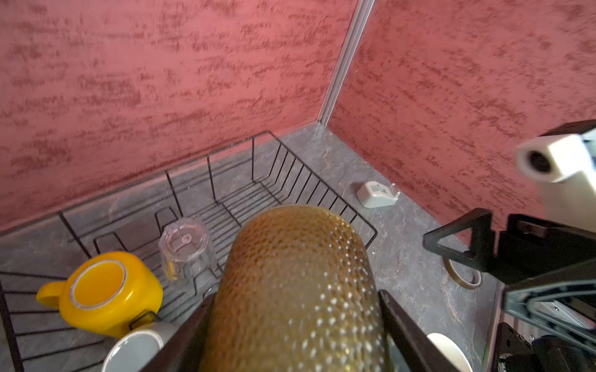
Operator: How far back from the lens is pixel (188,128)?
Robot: 48.1 centimeters.
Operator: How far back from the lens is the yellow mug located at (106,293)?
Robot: 23.5 centimeters.
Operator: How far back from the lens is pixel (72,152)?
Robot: 35.6 centimeters.
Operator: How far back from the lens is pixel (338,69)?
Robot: 73.5 centimeters.
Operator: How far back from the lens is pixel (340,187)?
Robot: 62.8 centimeters.
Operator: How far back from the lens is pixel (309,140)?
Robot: 73.9 centimeters.
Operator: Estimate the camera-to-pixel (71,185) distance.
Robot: 38.9 centimeters.
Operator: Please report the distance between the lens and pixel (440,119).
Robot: 60.2 centimeters.
